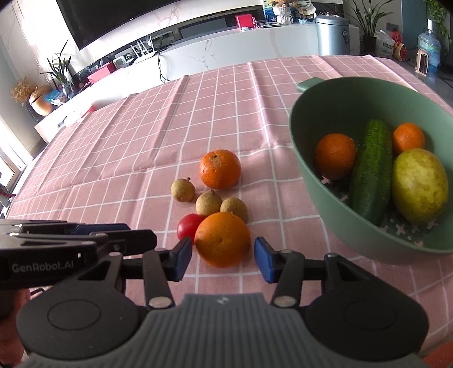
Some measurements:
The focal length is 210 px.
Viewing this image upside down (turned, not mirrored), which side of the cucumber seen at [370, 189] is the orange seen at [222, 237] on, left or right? Right.
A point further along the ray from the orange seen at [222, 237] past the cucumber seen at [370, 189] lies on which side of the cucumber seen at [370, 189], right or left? Right.
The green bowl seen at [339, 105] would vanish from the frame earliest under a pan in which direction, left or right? Left.
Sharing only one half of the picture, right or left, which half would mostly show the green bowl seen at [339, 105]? Right.
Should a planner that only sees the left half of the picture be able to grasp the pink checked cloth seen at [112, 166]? Yes.
